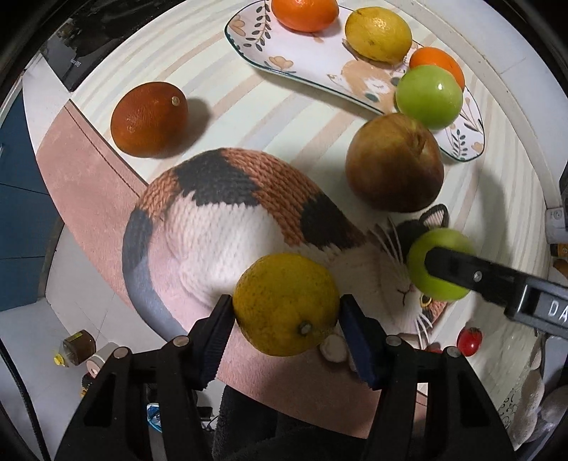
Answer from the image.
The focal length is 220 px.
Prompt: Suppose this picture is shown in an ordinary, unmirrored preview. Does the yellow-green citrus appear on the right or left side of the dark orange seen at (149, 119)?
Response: Right

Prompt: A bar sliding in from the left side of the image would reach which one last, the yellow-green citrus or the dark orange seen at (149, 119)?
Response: The yellow-green citrus

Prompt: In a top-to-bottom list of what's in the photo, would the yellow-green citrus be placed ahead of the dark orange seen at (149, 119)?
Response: No

